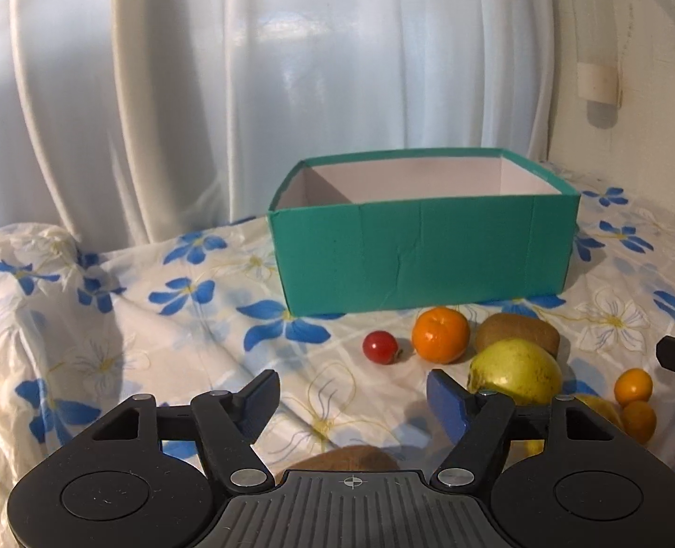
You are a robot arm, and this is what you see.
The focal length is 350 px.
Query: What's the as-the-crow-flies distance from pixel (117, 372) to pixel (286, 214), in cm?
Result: 22.9 cm
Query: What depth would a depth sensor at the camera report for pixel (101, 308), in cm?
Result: Roughly 37.9 cm.
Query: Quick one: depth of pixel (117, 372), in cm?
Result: Roughly 29.0 cm.
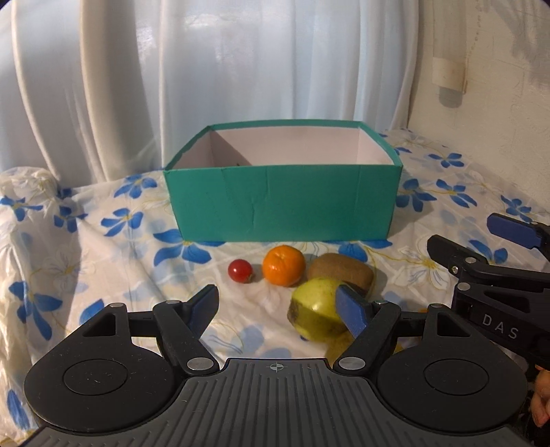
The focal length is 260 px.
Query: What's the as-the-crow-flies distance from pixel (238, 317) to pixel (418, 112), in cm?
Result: 79.4 cm
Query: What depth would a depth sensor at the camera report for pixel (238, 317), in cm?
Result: Roughly 24.5 cm.
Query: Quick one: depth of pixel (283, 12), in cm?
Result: Roughly 41.0 cm.
